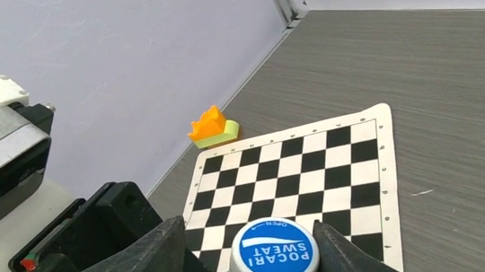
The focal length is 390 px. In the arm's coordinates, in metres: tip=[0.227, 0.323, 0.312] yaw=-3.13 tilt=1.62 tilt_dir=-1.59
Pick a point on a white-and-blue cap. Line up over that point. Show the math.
White-and-blue cap: pixel (276, 255)
Where the gripper would land: below the image
Gap right in the image ≈ 0.016 m
Gap up in the image ≈ -0.020 m (as if seen from straight overhead; perspective puts the point's pixel above the landing spot)
Image right, in the arm's axes = (cos(yaw), sin(yaw)) = (cos(-3.13), sin(-3.13)) = (-1.000, -0.012)
Image up, in the arm's axes = (-sin(yaw), cos(yaw)) = (0.012, -1.000)
Move = gap right × image right + gap up × image up = 0.016 × (-1.000, -0.012) + (-0.020) × (0.012, -1.000) = (-0.016, 0.020) m
Target = tip + move = (0.227, 0.323) + (-0.016, 0.020) = (0.211, 0.343) m
Length of the move = √((-0.016)² + 0.020²) = 0.026 m
Lined up before moving (within 0.02 m)? 0.026 ≥ 0.02, so no
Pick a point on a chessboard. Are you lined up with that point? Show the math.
Chessboard: pixel (311, 172)
Where the gripper would land: below the image
Gap right in the image ≈ -0.052 m
Gap up in the image ≈ 0.303 m
Image right, in the arm's axes = (cos(yaw), sin(yaw)) = (cos(-3.13), sin(-3.13)) = (-1.000, -0.012)
Image up, in the arm's axes = (-sin(yaw), cos(yaw)) = (0.012, -1.000)
Move = gap right × image right + gap up × image up = -0.052 × (-1.000, -0.012) + 0.303 × (0.012, -1.000) = (0.056, -0.302) m
Target = tip + move = (0.227, 0.323) + (0.056, -0.302) = (0.283, 0.021) m
Length of the move = √(0.056² + (-0.302)²) = 0.307 m
Lined up (within 0.02 m)? 0.307 ≥ 0.02, so no
